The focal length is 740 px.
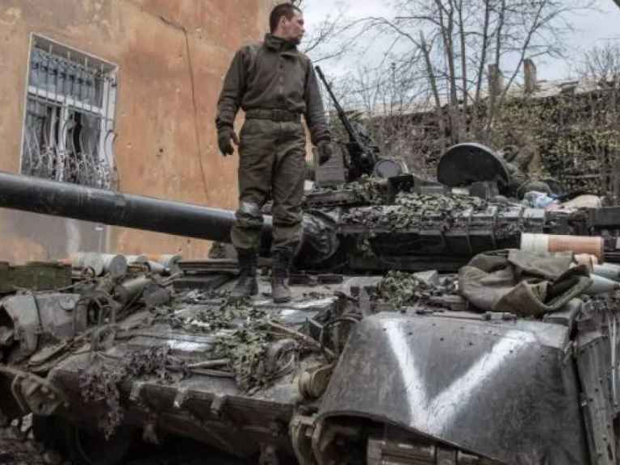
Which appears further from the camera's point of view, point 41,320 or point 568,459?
point 41,320

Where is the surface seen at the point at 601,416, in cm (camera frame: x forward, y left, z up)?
(339, -130, -83)

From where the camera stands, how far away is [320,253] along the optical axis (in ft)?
17.4

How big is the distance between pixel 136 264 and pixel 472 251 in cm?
243

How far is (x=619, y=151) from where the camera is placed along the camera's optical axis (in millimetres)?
20678

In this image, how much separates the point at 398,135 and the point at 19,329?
1813cm

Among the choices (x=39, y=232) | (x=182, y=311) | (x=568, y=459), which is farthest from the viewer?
(x=39, y=232)

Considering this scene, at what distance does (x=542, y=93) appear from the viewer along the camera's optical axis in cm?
2361

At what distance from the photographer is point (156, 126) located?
9.05m

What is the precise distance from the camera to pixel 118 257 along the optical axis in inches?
206

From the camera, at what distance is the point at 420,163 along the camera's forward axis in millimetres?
20226

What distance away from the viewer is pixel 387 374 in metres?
2.91

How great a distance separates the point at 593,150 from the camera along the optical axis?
21631mm

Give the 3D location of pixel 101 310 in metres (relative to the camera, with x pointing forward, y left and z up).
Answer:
(4.50, 1.28, -0.48)

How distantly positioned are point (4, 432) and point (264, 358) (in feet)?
6.45

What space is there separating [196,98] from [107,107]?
1.53 metres

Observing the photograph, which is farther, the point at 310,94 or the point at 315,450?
the point at 310,94

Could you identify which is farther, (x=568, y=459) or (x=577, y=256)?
(x=577, y=256)

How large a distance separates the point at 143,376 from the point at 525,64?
847 inches

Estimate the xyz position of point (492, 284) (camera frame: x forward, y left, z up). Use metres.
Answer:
(3.42, -0.83, -0.24)

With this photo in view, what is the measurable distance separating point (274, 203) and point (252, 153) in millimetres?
343

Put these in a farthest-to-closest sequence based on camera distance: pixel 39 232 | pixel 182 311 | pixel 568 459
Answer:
pixel 39 232 > pixel 182 311 > pixel 568 459

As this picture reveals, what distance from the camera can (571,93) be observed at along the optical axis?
21822 millimetres
